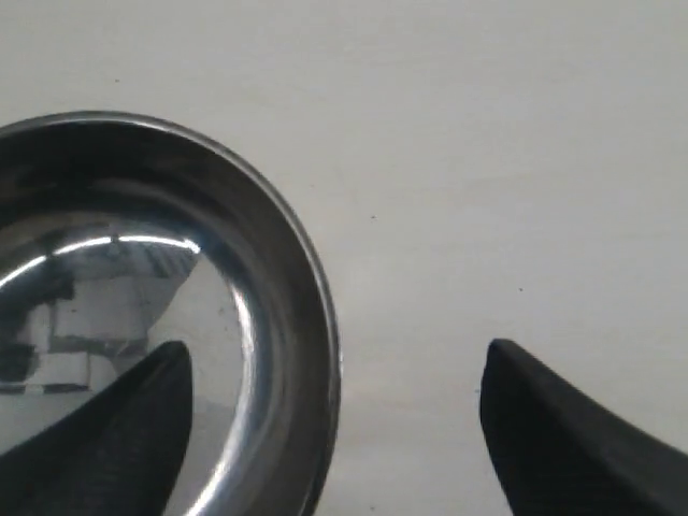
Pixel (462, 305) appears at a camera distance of 18.9 cm.
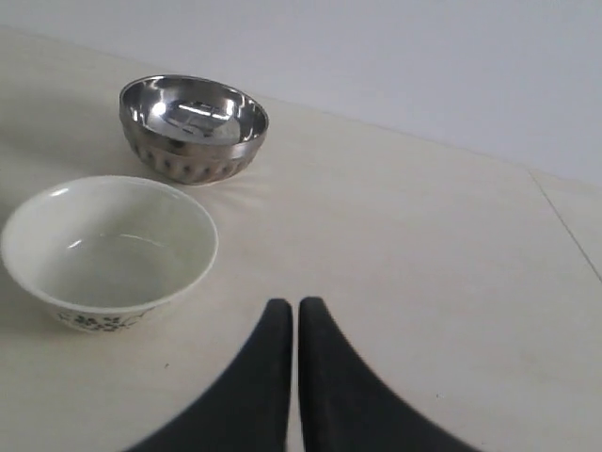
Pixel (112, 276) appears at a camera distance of 33.4 cm.
